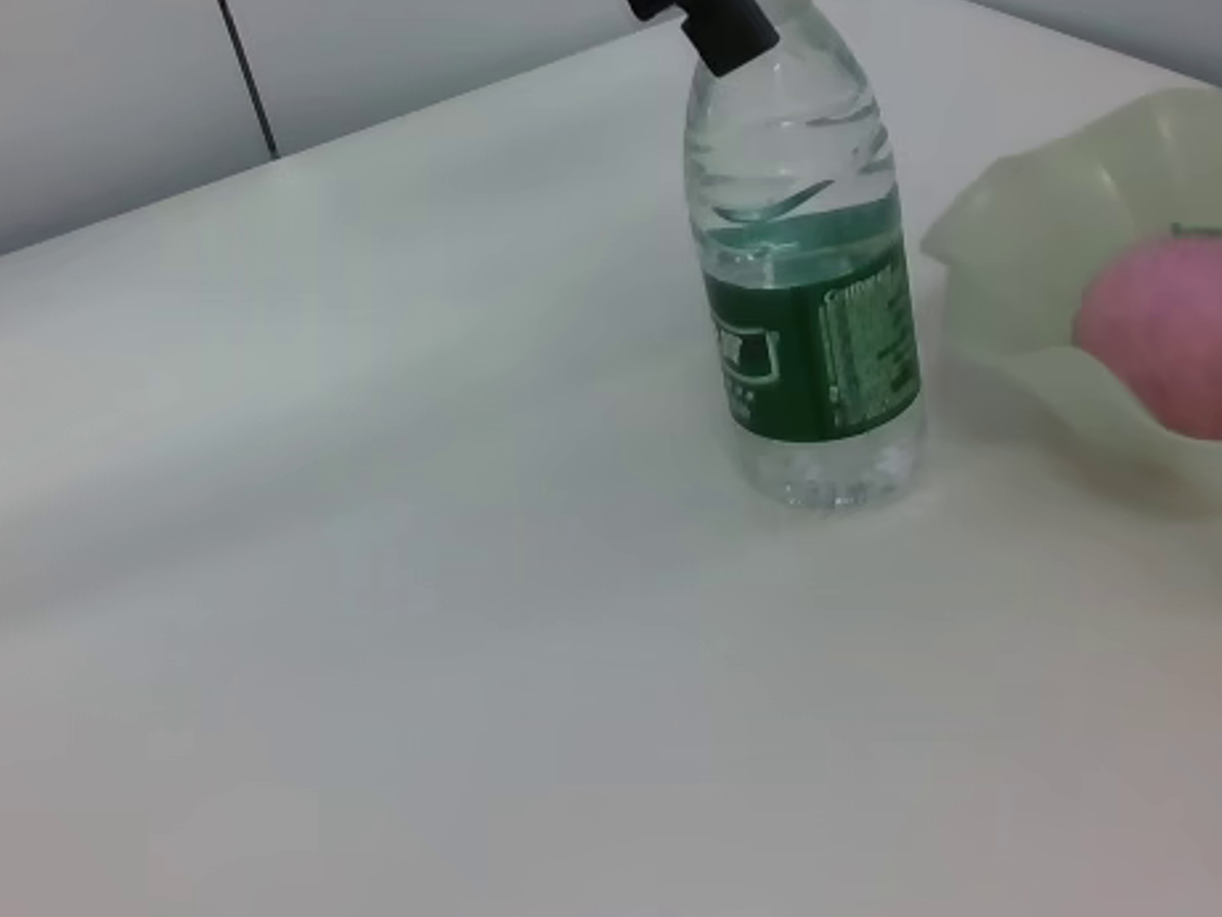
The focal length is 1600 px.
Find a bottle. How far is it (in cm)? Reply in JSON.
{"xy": [785, 152], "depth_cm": 44.1}
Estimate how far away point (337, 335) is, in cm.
68.3
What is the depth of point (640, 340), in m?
0.618
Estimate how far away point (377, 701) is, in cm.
46.9
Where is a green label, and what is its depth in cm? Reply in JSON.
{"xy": [820, 356], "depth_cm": 46.2}
